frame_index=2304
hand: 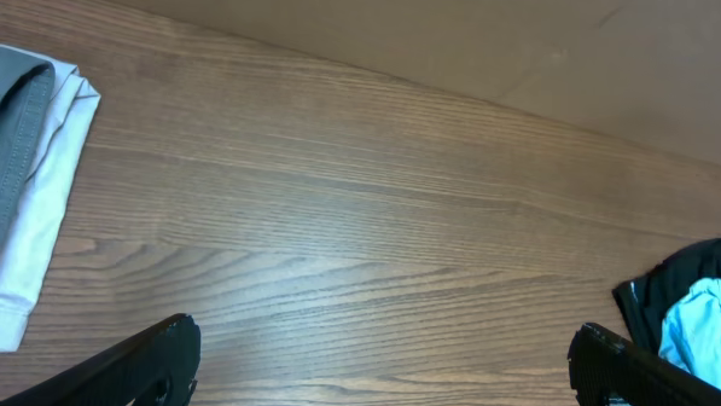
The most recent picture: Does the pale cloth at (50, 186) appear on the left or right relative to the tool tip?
Left, I think.
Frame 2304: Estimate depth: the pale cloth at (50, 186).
Roughly 33.0 cm.
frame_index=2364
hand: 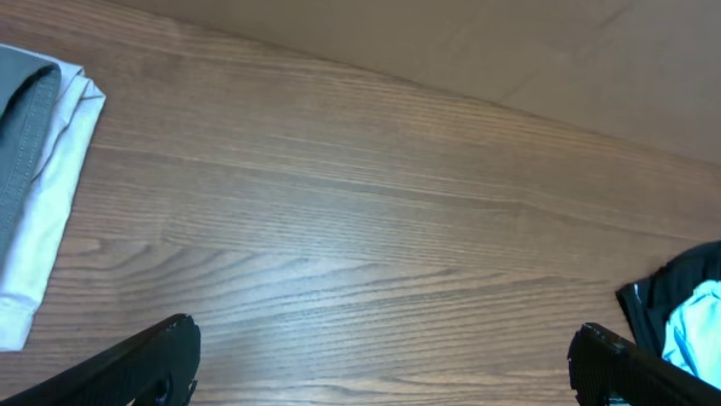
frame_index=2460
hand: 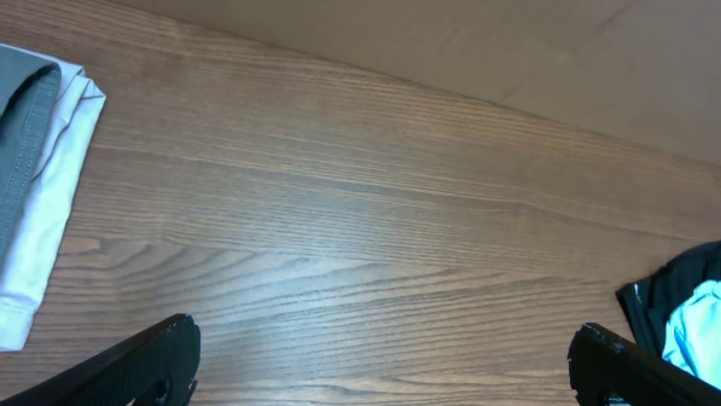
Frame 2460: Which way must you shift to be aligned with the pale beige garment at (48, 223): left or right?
Left, as far as I can tell.
